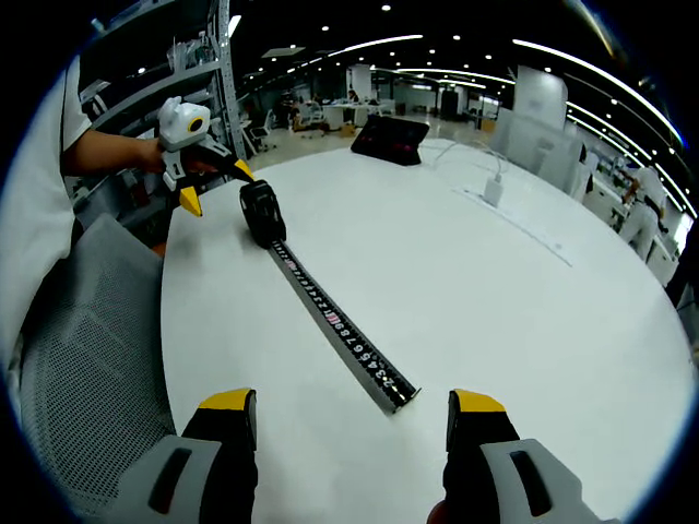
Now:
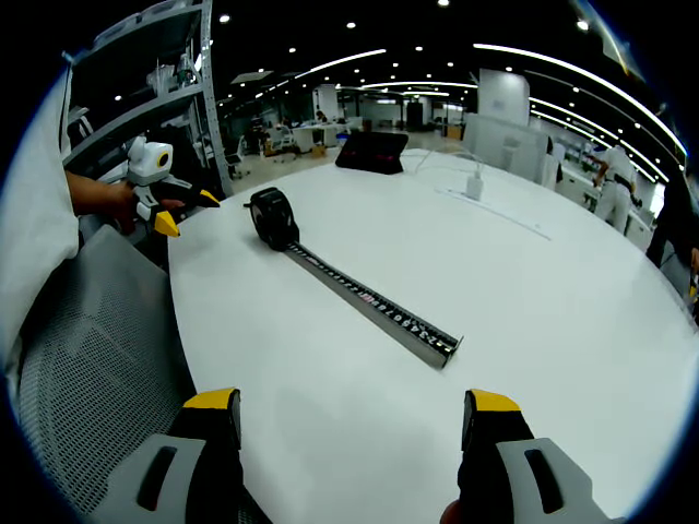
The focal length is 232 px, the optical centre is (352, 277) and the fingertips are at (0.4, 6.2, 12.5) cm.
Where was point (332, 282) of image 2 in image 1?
[303, 293]
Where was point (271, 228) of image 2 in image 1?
[257, 224]
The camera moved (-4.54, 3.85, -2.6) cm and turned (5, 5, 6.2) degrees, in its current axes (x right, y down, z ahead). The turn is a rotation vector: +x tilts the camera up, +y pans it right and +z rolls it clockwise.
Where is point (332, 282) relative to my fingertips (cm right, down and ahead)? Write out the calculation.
Same point in image 1: (303, 293)
Lens distortion: small
Without the rotation = (303, 293) rotated by (-5, -5, -6.2) degrees = (284, 321)
Parallax in x = 284 - 332 = -48 px
Pixels from centre = 284 - 352 = -68 px
Depth = (focal length * move right - pixels from centre * move ahead) / parallax = (232 * (-4.54) - (-68) * (-2.6)) / (-48) = (-1053.28 - 176.8) / (-48) = -1230.08 / (-48) = 25.6 cm
Right of the camera = (x - centre x) * depth / focal length = (332 - 352) * 25.6 / 232 = -2.2 cm
Down from the camera = (y - centre y) * depth / focal length = (282 - 277) * 25.6 / 232 = 0.6 cm
From the fingertips = (right, down, depth) - fingertips = (-2.2, 0.6, 25.6) - (0.4, 6.2, 12.5) = (-2.6, -5.6, 13.1) cm
Would the fingertips close on that exact spot? no
